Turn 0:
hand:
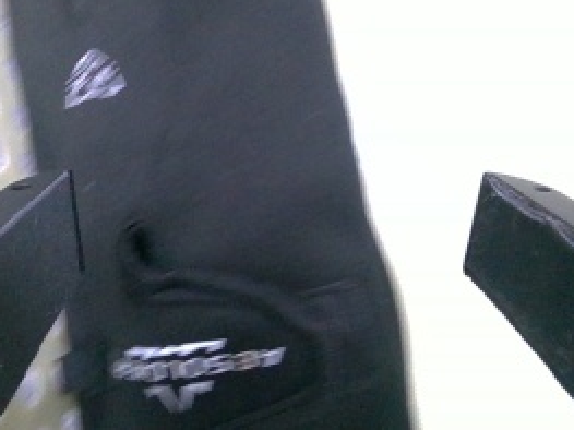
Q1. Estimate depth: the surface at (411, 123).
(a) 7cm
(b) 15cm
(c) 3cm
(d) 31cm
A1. b

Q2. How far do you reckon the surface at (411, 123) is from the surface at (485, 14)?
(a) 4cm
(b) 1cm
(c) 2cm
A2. a

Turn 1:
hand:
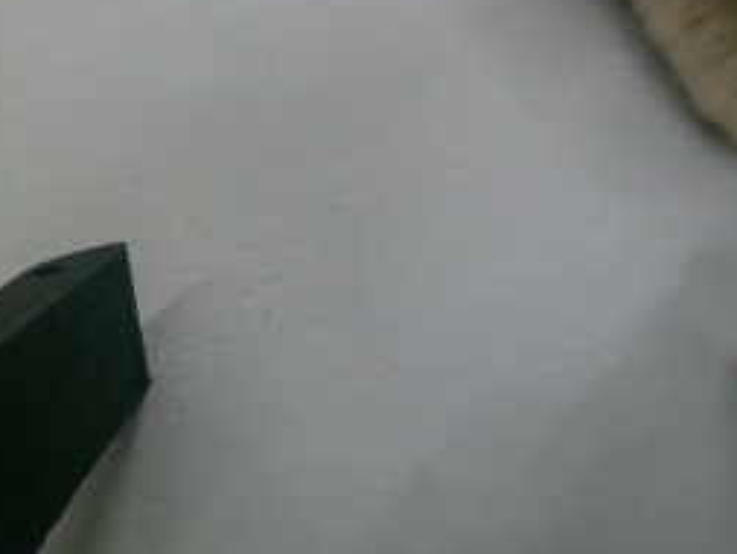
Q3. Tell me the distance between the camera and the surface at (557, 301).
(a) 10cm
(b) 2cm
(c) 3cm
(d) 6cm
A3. a

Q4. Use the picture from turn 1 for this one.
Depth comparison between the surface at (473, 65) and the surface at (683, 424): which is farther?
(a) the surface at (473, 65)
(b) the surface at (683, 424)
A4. a

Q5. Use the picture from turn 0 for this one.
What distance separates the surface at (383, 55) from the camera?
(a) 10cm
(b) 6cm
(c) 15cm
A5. c

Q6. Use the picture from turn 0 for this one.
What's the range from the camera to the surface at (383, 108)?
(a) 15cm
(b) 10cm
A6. a

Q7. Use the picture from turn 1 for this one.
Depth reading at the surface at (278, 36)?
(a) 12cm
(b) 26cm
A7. a

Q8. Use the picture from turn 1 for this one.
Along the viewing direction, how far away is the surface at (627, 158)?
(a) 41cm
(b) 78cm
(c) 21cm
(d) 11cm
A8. d

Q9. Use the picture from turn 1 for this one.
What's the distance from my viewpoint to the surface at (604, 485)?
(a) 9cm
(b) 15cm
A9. a

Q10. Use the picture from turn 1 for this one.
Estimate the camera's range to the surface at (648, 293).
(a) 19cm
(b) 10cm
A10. b

